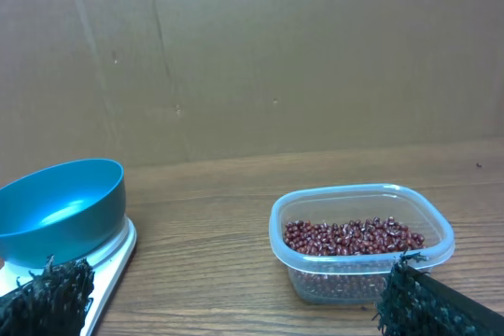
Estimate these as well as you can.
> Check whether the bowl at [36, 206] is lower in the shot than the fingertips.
No.
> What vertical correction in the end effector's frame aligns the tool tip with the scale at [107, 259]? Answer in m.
0.175 m down.
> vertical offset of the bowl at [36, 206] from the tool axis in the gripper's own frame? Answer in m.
0.147 m down.
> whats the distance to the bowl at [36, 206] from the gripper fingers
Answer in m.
0.417 m.
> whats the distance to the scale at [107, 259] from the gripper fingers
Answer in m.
0.311 m.
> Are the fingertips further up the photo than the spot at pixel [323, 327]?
Yes.
